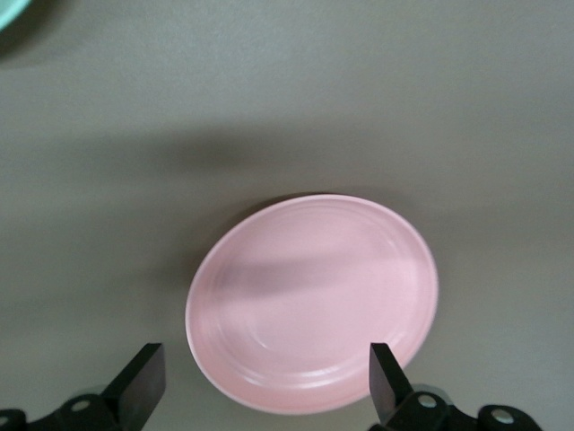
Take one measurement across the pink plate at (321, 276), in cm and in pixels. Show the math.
True size ≈ 19.2 cm
Opposite edges: (211, 381), (410, 225)
Apparent size = √((410 − 211)² + (381 − 225)²) = 253 px
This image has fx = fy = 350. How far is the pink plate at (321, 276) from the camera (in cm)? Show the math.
Distance = focal length × true size ÷ apparent size = 350 × 19.2 ÷ 253 = 26.6 cm
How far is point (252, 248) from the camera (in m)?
0.257
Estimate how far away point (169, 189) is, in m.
0.239
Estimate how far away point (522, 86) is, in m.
0.256
